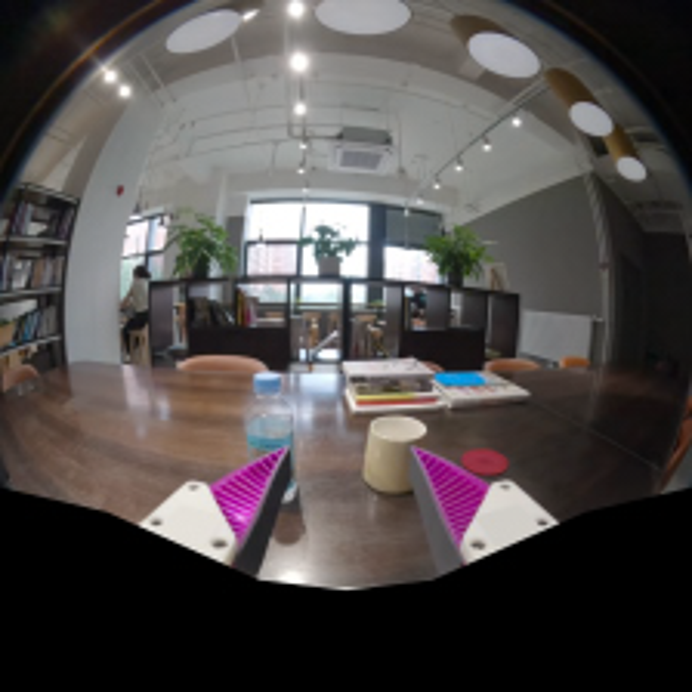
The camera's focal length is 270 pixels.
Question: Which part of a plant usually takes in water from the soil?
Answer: The roots

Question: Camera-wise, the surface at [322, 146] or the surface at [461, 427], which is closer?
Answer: the surface at [461, 427]

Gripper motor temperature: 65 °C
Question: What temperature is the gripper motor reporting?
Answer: The gripper motor is reporting 65 °C.

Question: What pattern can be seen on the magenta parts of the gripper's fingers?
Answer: Parallel ridges or stripes

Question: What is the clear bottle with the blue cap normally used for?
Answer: Holding a drink

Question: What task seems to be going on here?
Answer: A gripper seems to be getting ready to pick up or move something on the table.

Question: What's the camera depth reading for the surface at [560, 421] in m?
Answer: 0.50 m

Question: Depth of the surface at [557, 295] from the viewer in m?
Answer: 3.14 m

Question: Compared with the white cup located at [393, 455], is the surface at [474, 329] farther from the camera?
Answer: yes

